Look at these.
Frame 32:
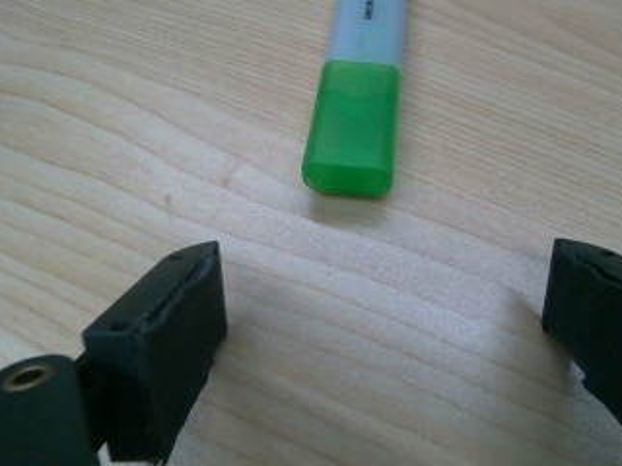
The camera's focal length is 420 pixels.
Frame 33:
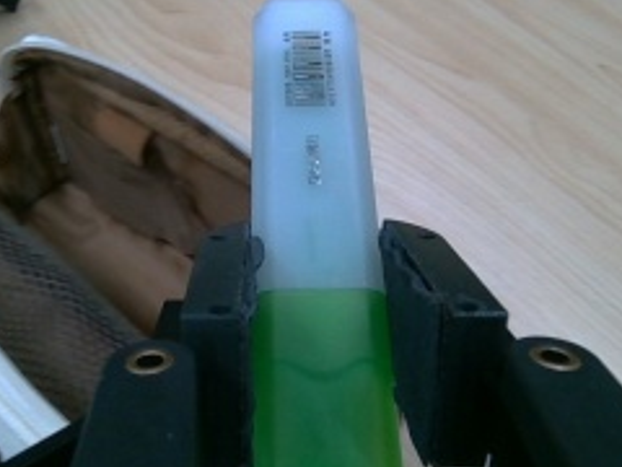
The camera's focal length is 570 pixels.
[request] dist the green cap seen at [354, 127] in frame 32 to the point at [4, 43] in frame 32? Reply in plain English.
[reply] It comes to 14.1cm.
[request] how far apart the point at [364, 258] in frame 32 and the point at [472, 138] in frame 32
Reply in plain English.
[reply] They're about 5.4cm apart.
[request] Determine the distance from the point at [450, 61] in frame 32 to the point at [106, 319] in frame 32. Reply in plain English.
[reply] About 13.6cm apart.
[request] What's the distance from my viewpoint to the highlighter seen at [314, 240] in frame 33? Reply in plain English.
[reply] The depth is 9.2cm.
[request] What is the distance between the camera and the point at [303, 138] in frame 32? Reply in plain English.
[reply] 13.3cm from the camera.
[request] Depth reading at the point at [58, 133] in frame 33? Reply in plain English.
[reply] About 25.7cm from the camera.
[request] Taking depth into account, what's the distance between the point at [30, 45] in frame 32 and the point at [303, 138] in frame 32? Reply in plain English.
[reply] Approximately 11.3cm.
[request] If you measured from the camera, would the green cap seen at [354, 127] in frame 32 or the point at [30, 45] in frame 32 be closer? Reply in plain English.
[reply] The green cap seen at [354, 127] in frame 32 is closer to the camera.
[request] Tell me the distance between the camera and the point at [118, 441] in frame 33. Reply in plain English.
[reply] About 5.4cm from the camera.
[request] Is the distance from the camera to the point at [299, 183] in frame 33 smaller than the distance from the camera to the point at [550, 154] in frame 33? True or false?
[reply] True
